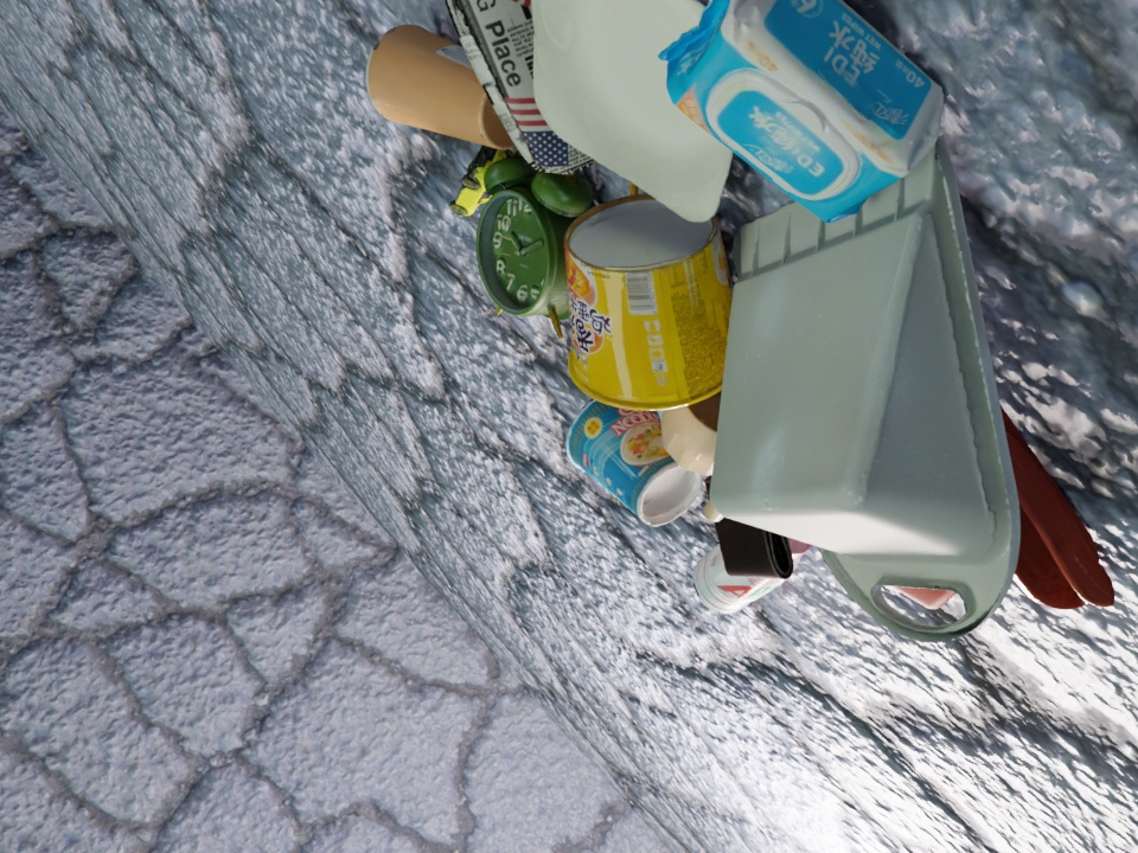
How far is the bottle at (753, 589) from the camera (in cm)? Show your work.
Edge pixels: (698, 560), (808, 551)
True size ~ 10.5 cm
Size in pixels = sqrt((808 - 698)**2 + (560 - 551)**2) = 110 px
Focal length ~ 1090 px
Distance = focal length * true size / size in pixels = 1090 * 10.5 / 110 = 104.0 cm
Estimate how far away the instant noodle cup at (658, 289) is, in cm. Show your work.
Edge pixels: (644, 195), (644, 410)
True size ~ 15.5 cm
Size in pixels = 410 - 195 = 215 px
Distance = focal length * true size / size in pixels = 1090 * 15.5 / 215 = 78.6 cm
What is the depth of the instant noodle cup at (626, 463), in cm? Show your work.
Edge pixels: (582, 410), (696, 505)
True size ~ 13.7 cm
Size in pixels = sqrt((696 - 582)**2 + (505 - 410)**2) = 148 px
Distance = focal length * true size / size in pixels = 1090 * 13.7 / 148 = 100.9 cm
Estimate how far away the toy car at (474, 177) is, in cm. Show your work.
Edge pixels: (493, 148), (461, 215)
True size ~ 6.6 cm
Size in pixels = sqrt((493 - 461)**2 + (215 - 148)**2) = 74 px
Distance = focal length * true size / size in pixels = 1090 * 6.6 / 74 = 97.2 cm
